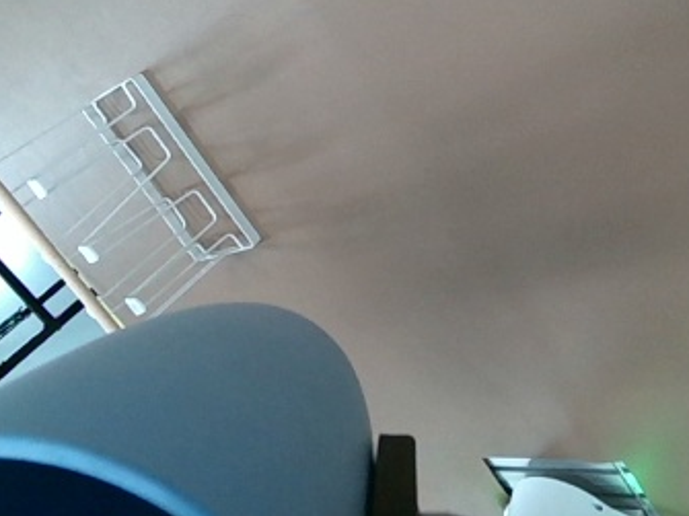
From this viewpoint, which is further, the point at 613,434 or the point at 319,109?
the point at 613,434

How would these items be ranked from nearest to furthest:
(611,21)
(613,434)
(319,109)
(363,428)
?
1. (363,428)
2. (611,21)
3. (319,109)
4. (613,434)

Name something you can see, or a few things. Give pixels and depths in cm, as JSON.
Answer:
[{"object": "cup", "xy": [118, 477], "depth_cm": 9.3}, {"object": "rack", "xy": [167, 200], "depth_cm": 95.7}]

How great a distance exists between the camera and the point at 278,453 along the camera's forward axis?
4.54 inches

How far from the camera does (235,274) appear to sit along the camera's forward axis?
1.021 metres

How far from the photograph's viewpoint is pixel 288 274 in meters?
0.948

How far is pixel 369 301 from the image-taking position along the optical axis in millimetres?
884

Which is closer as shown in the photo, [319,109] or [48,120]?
[319,109]

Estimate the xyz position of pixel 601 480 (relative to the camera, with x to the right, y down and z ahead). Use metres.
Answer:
(0.275, 0.237, 0.846)

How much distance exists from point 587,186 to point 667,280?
0.103 m

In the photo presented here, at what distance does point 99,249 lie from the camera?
0.916 meters

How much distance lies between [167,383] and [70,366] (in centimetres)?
1.5

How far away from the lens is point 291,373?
0.465ft

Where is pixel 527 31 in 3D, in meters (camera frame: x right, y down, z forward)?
(0.130, -0.161, 0.546)

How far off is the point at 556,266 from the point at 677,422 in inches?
7.62

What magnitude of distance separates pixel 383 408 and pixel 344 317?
154mm

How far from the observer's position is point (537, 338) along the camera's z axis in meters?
0.759

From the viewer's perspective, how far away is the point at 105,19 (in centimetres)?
83.4
